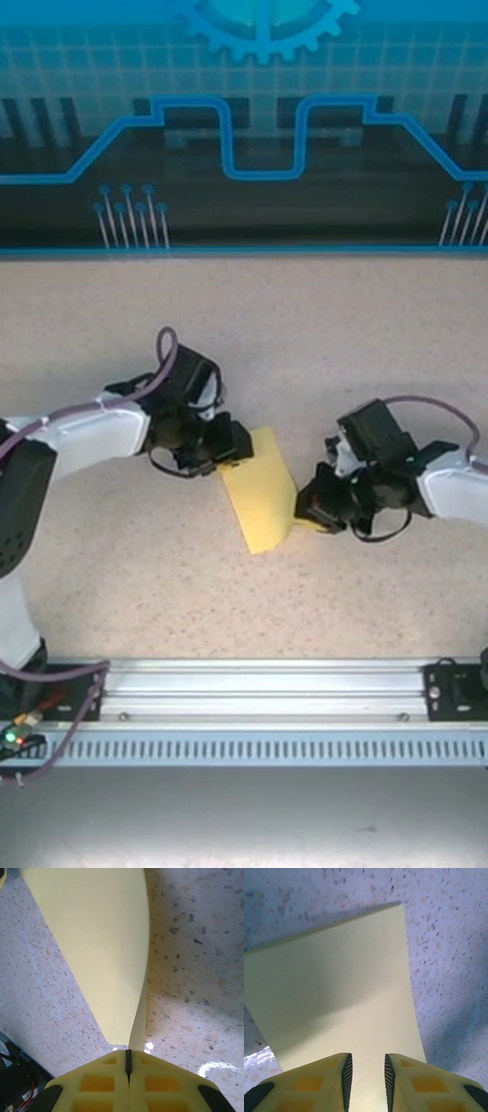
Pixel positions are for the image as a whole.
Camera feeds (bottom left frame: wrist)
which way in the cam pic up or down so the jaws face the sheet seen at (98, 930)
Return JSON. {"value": "up"}
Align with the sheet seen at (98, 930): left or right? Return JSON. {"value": "left"}
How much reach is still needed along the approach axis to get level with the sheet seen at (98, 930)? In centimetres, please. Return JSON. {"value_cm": 5.8}
